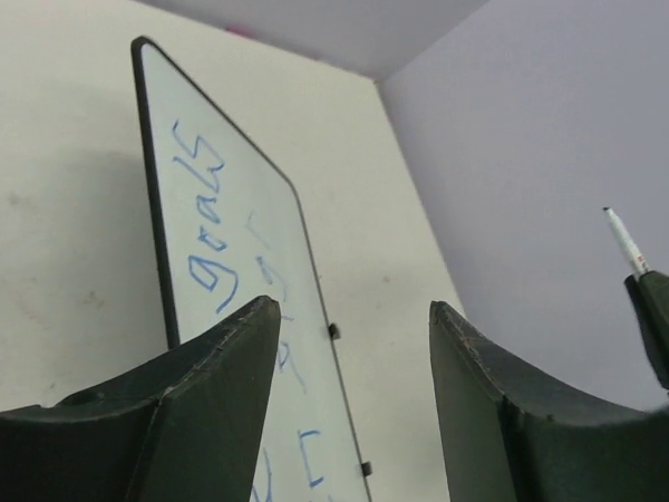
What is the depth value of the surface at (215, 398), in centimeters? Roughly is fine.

I'd estimate 9 cm.

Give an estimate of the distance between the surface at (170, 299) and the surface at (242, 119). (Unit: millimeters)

They're about 402 mm apart.

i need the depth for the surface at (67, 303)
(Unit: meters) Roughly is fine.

0.40 m from the camera.

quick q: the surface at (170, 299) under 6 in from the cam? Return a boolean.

False

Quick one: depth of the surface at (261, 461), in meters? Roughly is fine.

Its depth is about 0.30 m.

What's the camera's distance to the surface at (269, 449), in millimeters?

321 mm.

